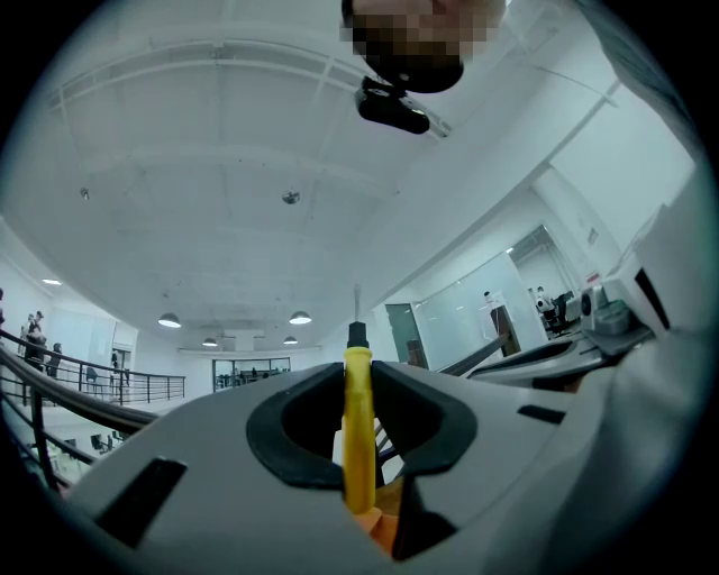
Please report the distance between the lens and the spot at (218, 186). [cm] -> Maybe 171.3 cm.
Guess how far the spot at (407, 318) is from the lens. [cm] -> Roughly 390.2 cm.
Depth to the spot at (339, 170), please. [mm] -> Somewhere near 2046 mm.
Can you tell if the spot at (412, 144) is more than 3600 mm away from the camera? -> no
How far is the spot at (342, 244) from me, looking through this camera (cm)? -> Approximately 335.4 cm.
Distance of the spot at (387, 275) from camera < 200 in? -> yes
